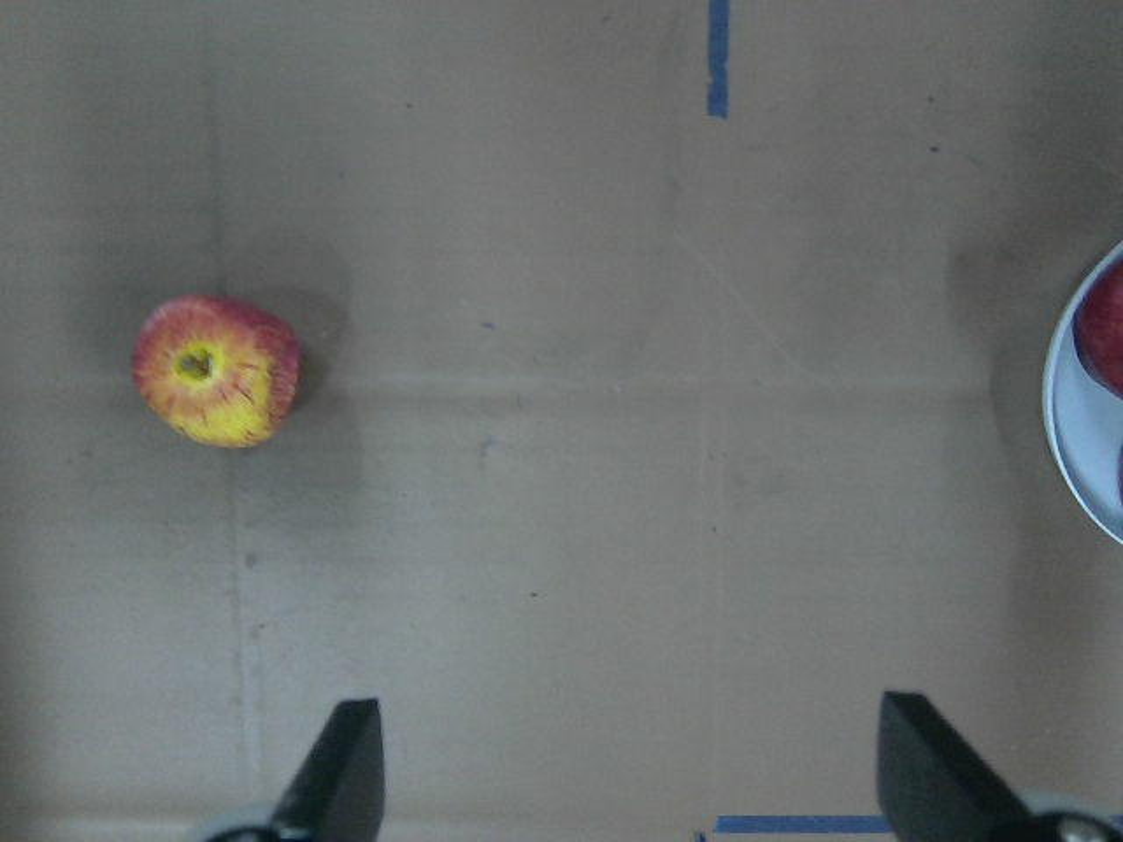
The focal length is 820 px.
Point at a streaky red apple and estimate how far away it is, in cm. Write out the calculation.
Pixel: (216, 360)
Endpoints: (183, 434), (248, 303)
Apparent size = sqrt((248 - 183)^2 + (434 - 303)^2) = 146 px
Actual size ≈ 6.2 cm
Depth = focal length * actual size / apparent size = 820 * 6.2 / 146 = 34.8 cm
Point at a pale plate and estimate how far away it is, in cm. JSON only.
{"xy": [1081, 411], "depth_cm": 40.4}
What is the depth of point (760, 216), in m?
0.399
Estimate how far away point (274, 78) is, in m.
0.390
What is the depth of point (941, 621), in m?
0.424
